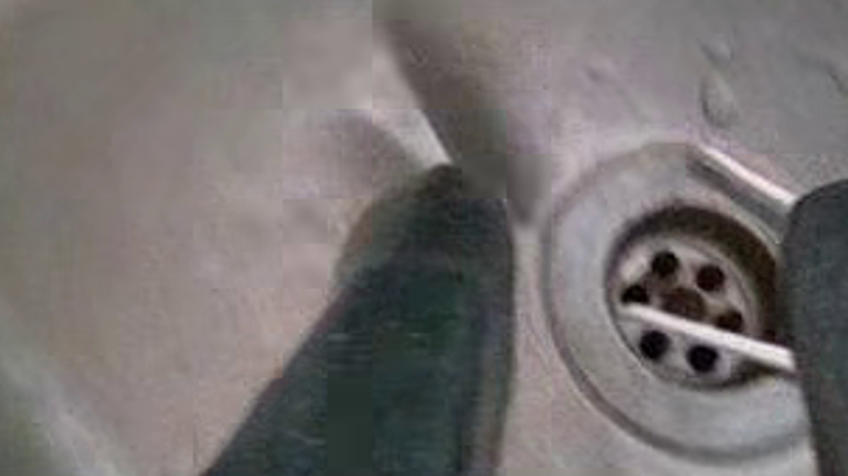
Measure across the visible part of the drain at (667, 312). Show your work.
Real size ≈ 7.6 cm
Edge pixels: (647, 150), (685, 453)
Size in pixels = √((685 - 647)² + (453 - 150)²) = 305 px
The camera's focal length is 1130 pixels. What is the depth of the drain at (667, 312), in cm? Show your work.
Distance = focal length × real size / size in pixels = 1130 × 7.6 / 305 = 28.2 cm
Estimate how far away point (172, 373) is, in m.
0.24
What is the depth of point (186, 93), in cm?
26.6
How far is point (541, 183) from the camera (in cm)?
27.7
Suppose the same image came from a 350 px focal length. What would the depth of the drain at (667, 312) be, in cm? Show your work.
Distance = focal length × real size / size in pixels = 350 × 7.6 / 305 = 8.7 cm
